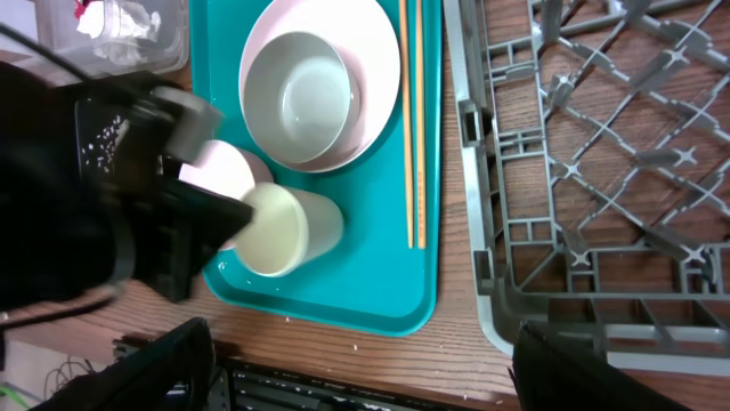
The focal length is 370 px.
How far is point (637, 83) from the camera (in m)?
0.24
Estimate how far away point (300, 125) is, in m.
0.39
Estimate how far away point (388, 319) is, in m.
0.37
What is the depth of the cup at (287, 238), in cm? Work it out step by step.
Actual size ≈ 7.2 cm
Opposite edges: (279, 275), (298, 190)
Apparent size = sqrt((298 - 279)^2 + (275 - 190)^2) = 87 px
Distance from the camera = focal length * actual size / apparent size = 370 * 7.2 / 87 = 30.6 cm
